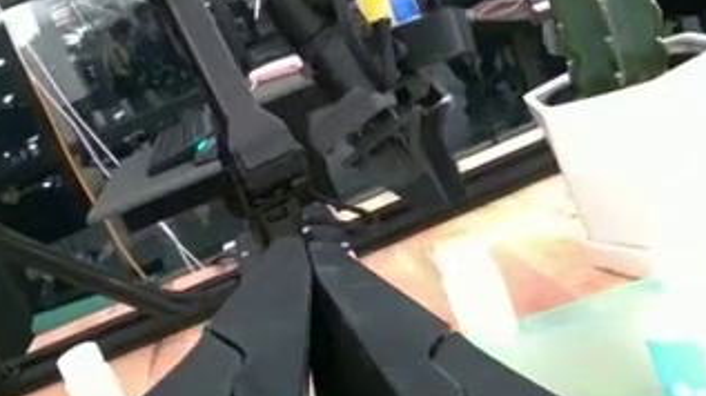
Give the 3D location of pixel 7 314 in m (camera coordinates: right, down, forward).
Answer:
(-0.405, 0.138, 0.804)

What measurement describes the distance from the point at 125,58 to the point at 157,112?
0.987ft

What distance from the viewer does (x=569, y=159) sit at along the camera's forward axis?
545 millimetres

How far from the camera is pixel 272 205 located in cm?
76.0

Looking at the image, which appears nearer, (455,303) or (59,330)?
(455,303)

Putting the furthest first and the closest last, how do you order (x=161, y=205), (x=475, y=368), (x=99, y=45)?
1. (x=99, y=45)
2. (x=161, y=205)
3. (x=475, y=368)

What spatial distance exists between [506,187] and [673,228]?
1.042ft

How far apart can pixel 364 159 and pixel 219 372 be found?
432 millimetres

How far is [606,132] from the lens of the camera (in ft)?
1.684

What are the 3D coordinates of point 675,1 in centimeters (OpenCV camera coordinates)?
(118.4, -74.0, 281.8)

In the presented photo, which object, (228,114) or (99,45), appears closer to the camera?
(228,114)

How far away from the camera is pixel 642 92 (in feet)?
1.622

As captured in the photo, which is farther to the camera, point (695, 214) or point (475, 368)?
point (695, 214)

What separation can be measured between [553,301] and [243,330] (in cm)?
52.4

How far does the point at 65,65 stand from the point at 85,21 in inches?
9.35

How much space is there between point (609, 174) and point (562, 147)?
3.6cm

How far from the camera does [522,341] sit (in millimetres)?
532

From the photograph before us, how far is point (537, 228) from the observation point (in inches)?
27.99

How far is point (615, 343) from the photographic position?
19.31 inches

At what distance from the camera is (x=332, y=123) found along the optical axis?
47.0 cm

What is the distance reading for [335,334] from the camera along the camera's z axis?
84 mm

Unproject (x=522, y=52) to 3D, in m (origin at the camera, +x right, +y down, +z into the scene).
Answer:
(0.671, -0.597, 3.010)

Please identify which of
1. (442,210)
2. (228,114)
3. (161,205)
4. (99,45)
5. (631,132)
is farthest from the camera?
(99,45)
